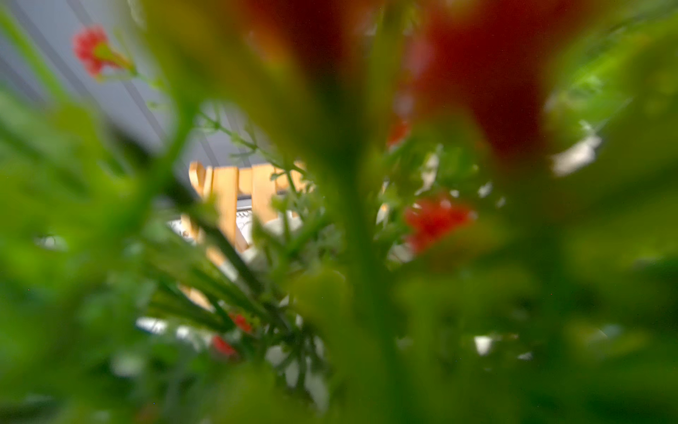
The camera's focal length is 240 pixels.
At what distance from the camera does the point at (204, 295) appear? Answer in a sentence.
I'd say 0.086 metres.
i need the depth for the point at (424, 342)
Answer in a sentence.
It's 0.068 metres away.
Where along the depth axis is the point at (205, 336), counting from the camera? Tell me briefly.
Depth: 0.082 metres.
What is the distance between the point at (266, 375) and the point at (409, 353), measured point to point? Tell me briefly.
About 0.048 metres.
I'd like the distance from the camera to the point at (224, 374). Tell me briefly.
Looks like 0.078 metres.
